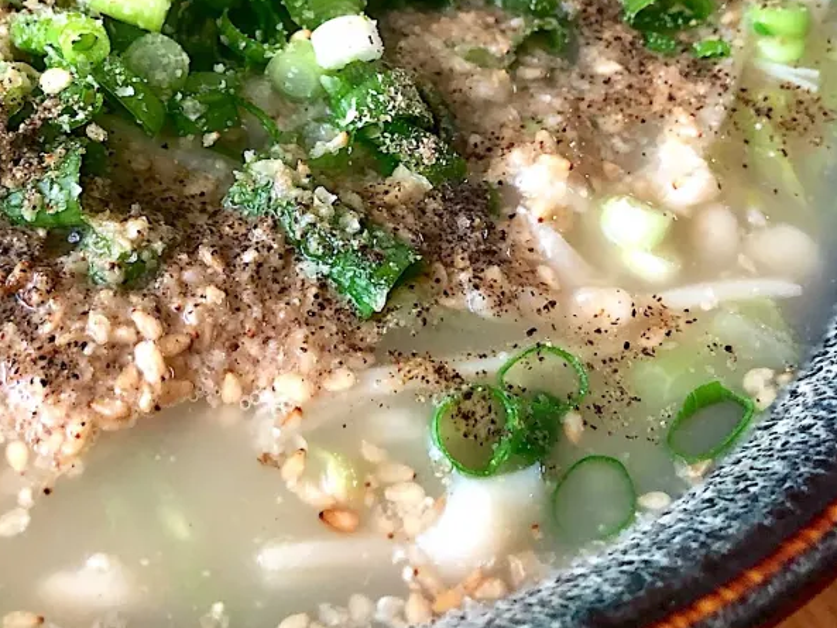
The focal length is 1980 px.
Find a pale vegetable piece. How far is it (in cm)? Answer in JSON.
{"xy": [483, 520], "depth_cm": 19.9}
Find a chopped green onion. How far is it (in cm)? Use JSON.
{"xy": [328, 240], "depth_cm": 21.3}
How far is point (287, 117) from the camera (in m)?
0.227
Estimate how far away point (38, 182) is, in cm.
21.2
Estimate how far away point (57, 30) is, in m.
0.221
